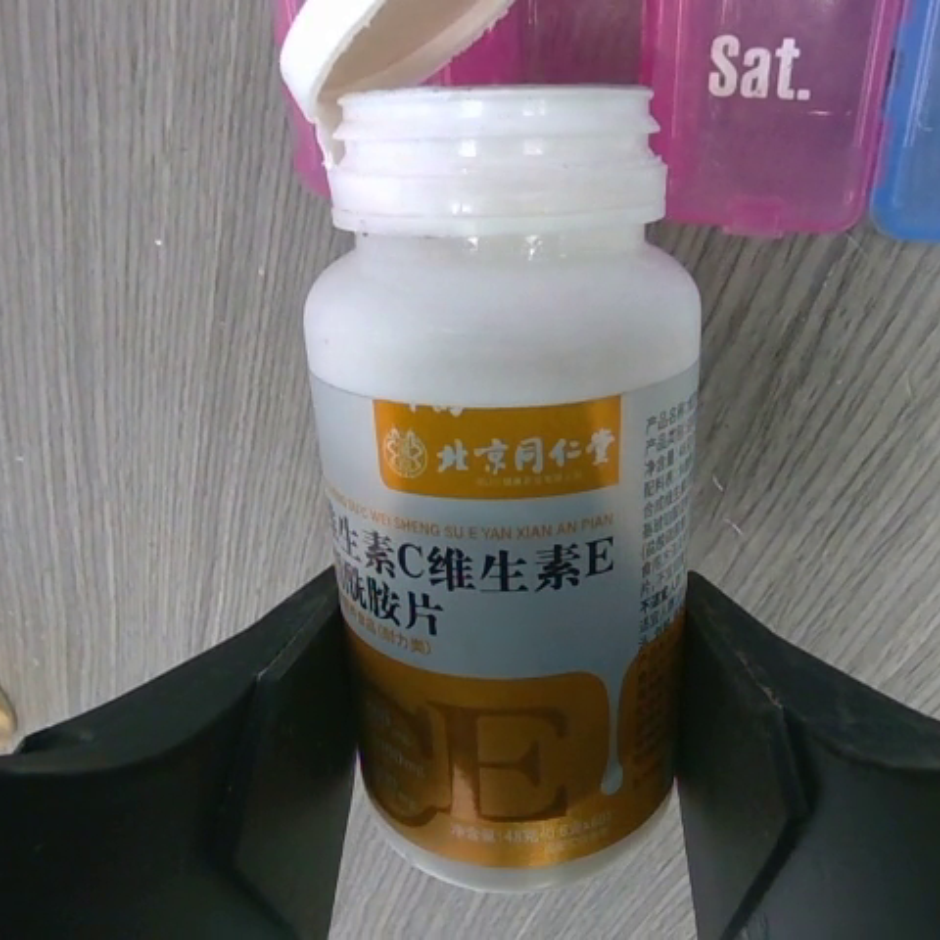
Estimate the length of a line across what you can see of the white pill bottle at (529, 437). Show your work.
True size ≈ 4.5 cm
Opposite edges: (319, 454), (694, 425)
Apparent size = √((694 - 319)² + (454 - 425)²) = 376 px
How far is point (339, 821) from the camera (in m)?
0.121
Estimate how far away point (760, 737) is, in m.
0.085
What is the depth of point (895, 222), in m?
0.105
